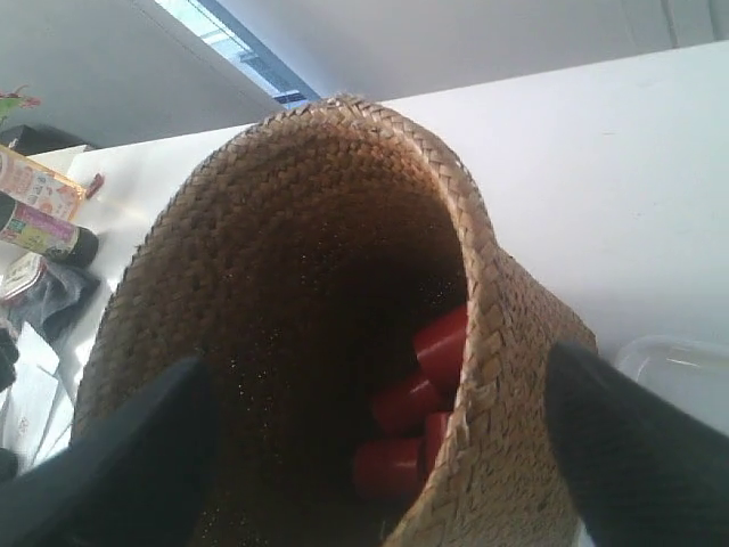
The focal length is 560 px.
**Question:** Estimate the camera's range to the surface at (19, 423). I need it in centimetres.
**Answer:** 77.7 cm.

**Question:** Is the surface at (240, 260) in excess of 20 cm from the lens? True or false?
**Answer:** True.

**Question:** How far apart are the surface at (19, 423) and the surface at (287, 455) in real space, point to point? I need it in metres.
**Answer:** 0.551 m.

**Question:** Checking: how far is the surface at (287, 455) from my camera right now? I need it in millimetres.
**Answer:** 423 mm.

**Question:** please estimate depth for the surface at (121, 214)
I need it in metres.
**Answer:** 0.880 m.

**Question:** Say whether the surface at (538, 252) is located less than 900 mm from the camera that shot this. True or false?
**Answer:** True.

